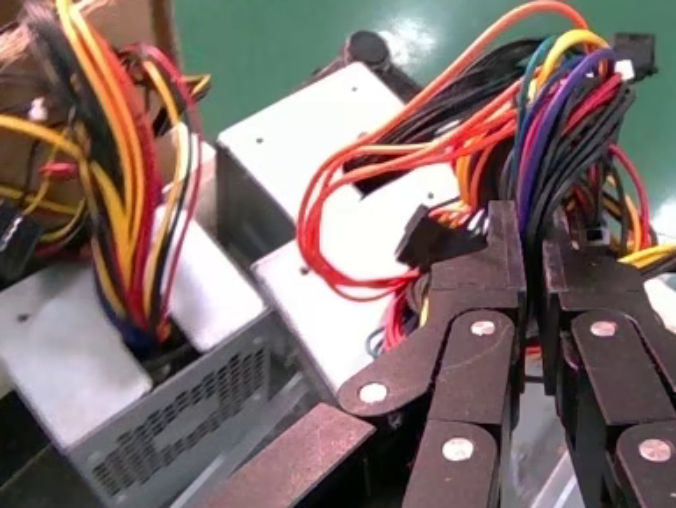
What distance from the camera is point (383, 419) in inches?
3.93

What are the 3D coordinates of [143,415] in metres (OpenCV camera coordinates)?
(-0.073, 0.062, 0.316)

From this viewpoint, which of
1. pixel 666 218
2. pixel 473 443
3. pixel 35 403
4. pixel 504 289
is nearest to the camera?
pixel 473 443

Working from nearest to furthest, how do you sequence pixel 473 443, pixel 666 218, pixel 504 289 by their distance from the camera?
pixel 473 443 < pixel 504 289 < pixel 666 218

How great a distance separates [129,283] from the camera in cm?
29.6

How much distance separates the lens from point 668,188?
1665 mm

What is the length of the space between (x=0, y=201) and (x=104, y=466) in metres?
0.11

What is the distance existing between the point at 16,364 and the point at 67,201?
0.211 ft

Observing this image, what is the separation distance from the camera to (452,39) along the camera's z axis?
1769mm

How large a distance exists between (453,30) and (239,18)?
49.1 cm

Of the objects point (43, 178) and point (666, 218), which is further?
point (666, 218)

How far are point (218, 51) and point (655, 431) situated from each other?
5.352 ft

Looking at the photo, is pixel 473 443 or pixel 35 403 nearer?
pixel 473 443

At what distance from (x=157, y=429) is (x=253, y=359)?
4.8 cm

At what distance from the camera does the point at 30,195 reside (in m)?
0.32

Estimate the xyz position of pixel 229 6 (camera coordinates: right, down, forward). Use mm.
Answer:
(-227, -534, 1696)

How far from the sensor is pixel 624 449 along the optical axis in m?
0.09

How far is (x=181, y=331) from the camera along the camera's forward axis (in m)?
0.32

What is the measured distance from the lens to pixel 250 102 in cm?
159.0

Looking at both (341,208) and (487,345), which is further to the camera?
(341,208)

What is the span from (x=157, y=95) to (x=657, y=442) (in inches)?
10.93

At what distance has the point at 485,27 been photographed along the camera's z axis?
5.933 ft

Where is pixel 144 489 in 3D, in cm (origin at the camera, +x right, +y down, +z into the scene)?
(-8.7, 10.9, 38.2)
